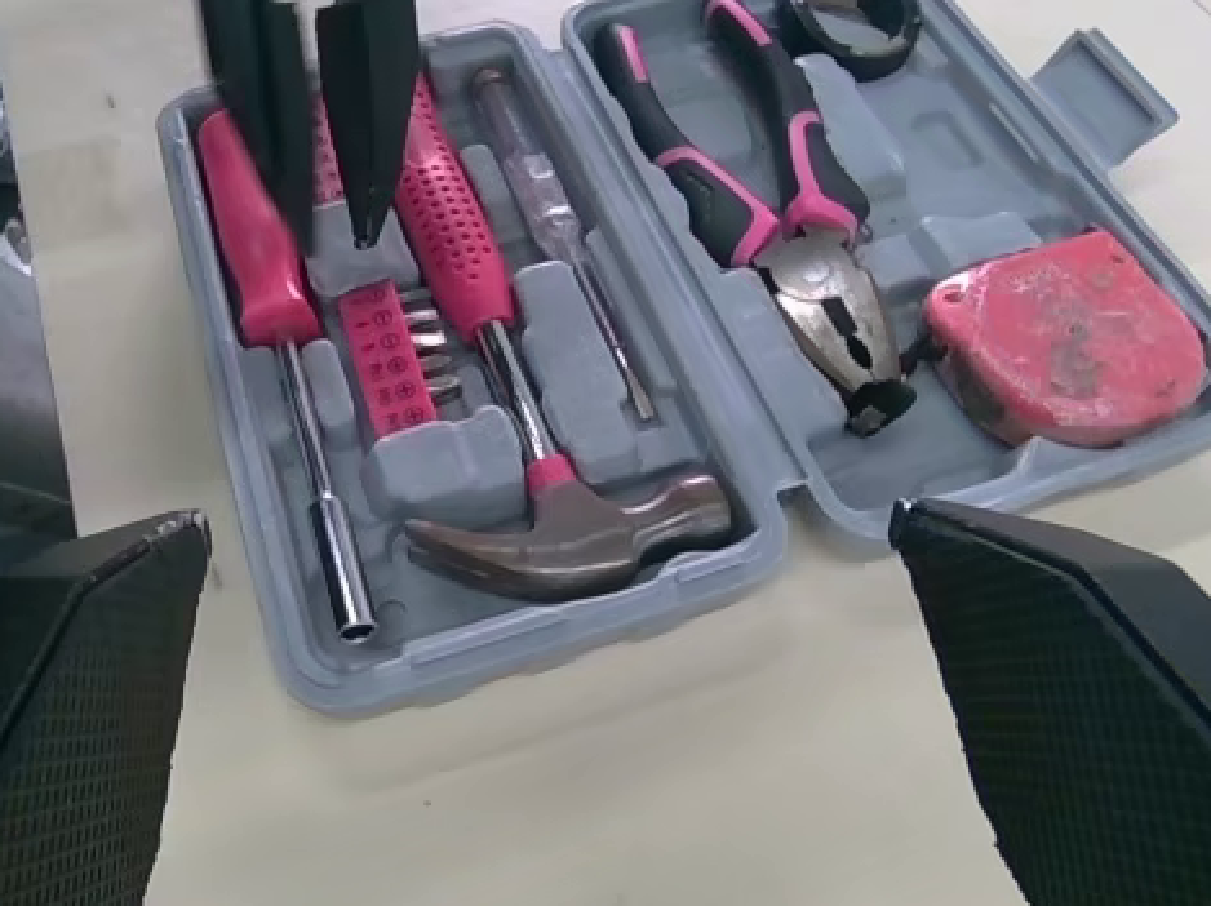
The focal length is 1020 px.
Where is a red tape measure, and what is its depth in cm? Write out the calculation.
Pixel: (1059, 336)
Endpoints: (953, 392), (1172, 302)
Size in pixels = sqrt((1172 - 953)^2 + (392 - 302)^2) = 237 px
True size ≈ 6.0 cm
Depth = focal length * true size / size in pixels = 1020 * 6.0 / 237 = 25.8 cm
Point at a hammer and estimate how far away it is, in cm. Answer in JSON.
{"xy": [577, 533], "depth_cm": 23.6}
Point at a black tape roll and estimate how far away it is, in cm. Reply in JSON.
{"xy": [845, 9], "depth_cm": 34.0}
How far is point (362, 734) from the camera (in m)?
0.233
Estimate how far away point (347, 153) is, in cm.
22.8
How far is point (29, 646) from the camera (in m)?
0.068
